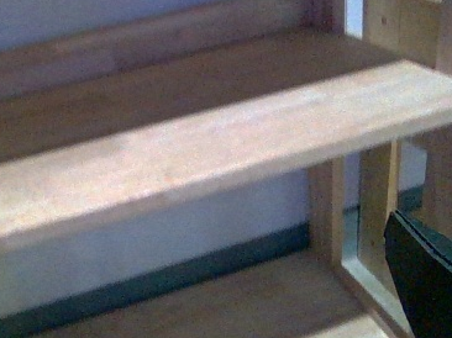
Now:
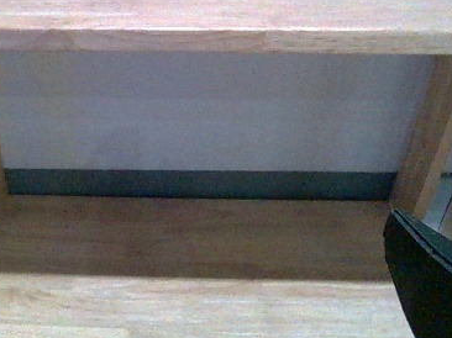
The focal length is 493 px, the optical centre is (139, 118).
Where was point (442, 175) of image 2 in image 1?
[344, 212]
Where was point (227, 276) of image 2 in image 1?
out of view
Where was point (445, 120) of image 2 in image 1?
[330, 172]
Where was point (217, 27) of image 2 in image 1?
[124, 198]
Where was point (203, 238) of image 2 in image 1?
out of view
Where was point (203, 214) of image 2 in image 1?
[154, 315]
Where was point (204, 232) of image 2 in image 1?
[160, 334]
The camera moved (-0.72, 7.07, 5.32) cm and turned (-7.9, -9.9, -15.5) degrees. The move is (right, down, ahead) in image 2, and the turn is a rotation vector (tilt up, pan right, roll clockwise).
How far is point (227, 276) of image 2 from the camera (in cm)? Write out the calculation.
Match in image 1: out of view, so can't triangulate
Depth by eye ≈ 64.8 cm
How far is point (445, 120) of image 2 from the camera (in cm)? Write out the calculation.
Match in image 1: (330, 172)
Lens distortion: small
Without the rotation = (330, 172) rotated by (7.9, 9.9, 15.5) degrees = (417, 171)
Parallax in y = 171 - 120 = 51 px
Pixels from centre = 171 - 118 = 53 px
Depth = (focal length * move down - pixels from centre * move ahead) / parallax = (493 * 7.07 - 53 * 5.32) / 51 = (3485.51 - 281.96) / 51 = 3203.55 / 51 = 62.8 cm
